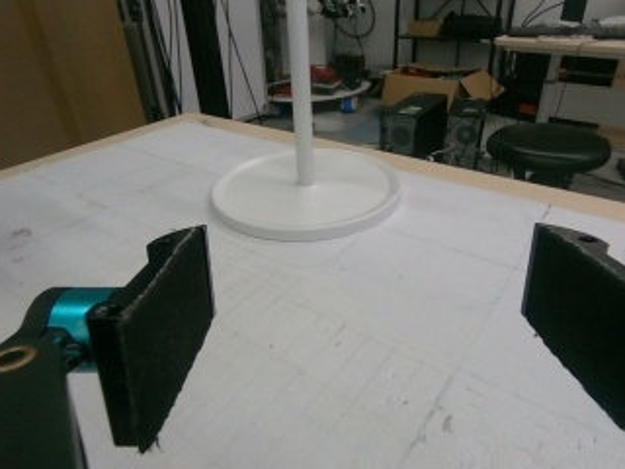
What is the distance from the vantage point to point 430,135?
1843 millimetres

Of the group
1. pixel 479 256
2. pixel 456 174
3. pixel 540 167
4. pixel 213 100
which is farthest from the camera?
pixel 213 100

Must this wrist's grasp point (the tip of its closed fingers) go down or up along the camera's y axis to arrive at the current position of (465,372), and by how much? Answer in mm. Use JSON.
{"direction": "down", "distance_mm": 78}

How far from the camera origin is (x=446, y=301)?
0.31 meters

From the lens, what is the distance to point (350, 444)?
0.22 m

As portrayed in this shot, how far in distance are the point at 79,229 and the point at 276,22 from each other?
298.1 cm

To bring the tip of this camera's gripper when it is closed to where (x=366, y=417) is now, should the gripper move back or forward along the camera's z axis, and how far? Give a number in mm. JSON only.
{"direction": "forward", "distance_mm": 124}

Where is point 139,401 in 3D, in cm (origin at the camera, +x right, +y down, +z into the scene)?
(-2.8, 2.7, 6.9)

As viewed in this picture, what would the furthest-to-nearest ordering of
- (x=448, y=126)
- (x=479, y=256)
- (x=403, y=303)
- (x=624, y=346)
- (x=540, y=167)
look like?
(x=448, y=126) → (x=540, y=167) → (x=479, y=256) → (x=403, y=303) → (x=624, y=346)

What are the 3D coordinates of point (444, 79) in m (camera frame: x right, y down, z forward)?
(0.832, -0.978, 2.639)

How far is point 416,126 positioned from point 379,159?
1.30 m

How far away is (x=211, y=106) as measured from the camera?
1579 mm

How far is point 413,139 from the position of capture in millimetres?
1749

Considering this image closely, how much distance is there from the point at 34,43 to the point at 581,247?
6.676 ft

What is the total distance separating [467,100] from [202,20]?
1.17 m

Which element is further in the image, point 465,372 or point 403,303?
point 403,303

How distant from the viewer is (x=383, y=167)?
0.50 meters

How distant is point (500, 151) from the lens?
1174 mm

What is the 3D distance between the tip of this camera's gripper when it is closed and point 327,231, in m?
0.28

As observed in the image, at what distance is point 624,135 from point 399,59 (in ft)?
6.37

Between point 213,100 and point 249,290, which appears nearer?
point 249,290

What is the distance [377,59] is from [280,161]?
333.7cm

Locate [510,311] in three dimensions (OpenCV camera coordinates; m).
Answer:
(0.143, 0.055, 0.300)

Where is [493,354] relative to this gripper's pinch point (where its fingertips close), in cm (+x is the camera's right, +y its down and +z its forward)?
(10.4, 7.1, 15.6)

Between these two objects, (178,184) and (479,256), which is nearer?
(479,256)

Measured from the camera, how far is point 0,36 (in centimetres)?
154.3

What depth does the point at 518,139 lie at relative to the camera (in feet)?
3.89
